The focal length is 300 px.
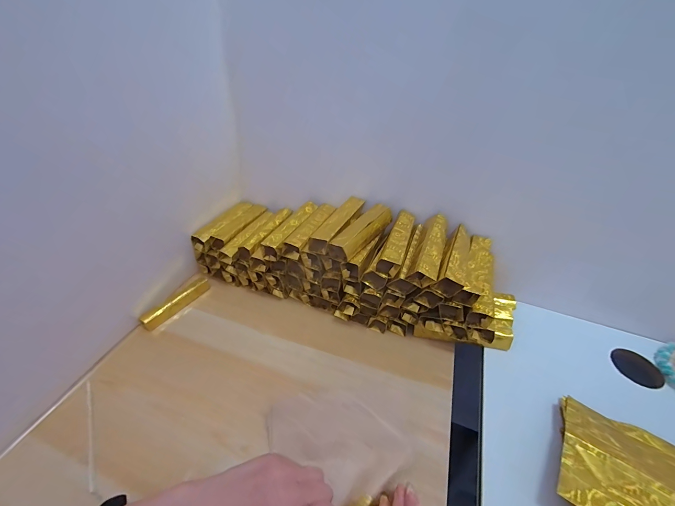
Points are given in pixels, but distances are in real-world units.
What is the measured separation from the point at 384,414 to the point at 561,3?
112.1 cm

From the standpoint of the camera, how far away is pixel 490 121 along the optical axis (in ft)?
3.230

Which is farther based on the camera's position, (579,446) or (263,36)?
(263,36)

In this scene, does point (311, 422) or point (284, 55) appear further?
point (284, 55)

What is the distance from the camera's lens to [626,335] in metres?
0.466

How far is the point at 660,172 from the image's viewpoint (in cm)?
69.1

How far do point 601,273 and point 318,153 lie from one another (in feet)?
2.899

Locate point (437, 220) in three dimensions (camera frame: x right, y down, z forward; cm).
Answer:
(14.9, -4.8, 44.1)

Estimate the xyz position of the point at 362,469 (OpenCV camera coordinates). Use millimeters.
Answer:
(26, 224, 306)

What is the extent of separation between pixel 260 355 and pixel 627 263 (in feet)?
2.877

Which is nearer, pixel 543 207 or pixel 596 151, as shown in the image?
pixel 596 151

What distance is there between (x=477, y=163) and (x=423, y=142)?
20.4 cm

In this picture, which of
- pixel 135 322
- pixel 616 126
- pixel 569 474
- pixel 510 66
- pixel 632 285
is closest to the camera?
pixel 569 474

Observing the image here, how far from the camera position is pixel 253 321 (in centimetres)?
47.7

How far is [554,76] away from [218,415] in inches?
45.78

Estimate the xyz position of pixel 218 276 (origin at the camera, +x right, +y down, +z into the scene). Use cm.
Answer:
(-21.4, 4.2, 53.2)

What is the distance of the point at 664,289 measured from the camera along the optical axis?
0.620 m

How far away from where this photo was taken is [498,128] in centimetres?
97.9

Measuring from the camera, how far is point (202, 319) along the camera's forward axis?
464 millimetres

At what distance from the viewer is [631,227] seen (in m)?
0.729

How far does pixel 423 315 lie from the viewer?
412 millimetres

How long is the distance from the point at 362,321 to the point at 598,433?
295mm

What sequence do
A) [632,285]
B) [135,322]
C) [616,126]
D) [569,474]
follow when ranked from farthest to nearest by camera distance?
[616,126] → [632,285] → [135,322] → [569,474]
